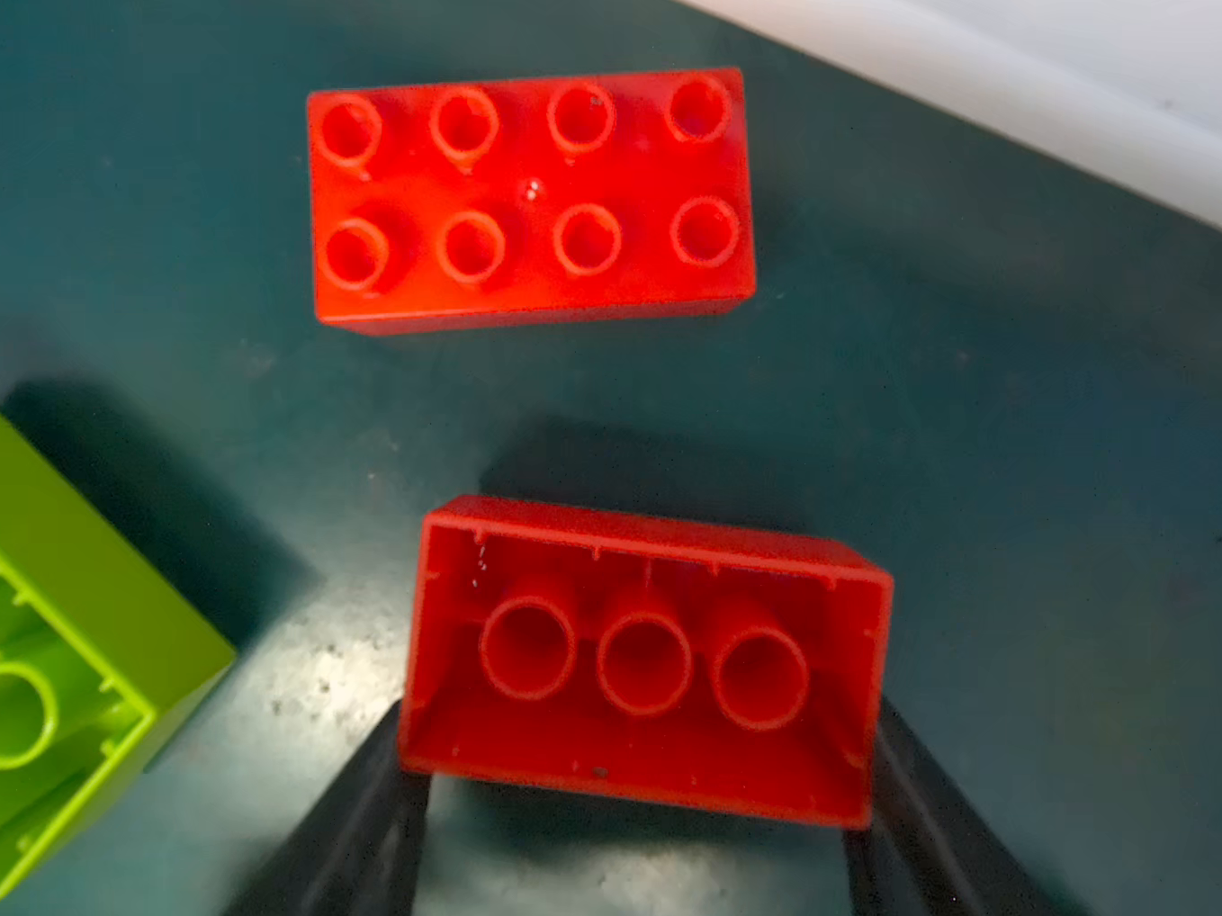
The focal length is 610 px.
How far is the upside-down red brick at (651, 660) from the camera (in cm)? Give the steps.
Physical size ≈ 6.2 cm
Edges: (413, 631), (879, 688)
Size in pixels = √((879 - 413)² + (688 - 631)²) = 469 px
Distance = focal length × physical size / size in pixels = 610 × 6.2 / 469 = 8.1 cm
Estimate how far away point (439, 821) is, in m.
0.10
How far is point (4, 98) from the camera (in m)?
0.11
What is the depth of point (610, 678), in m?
0.08
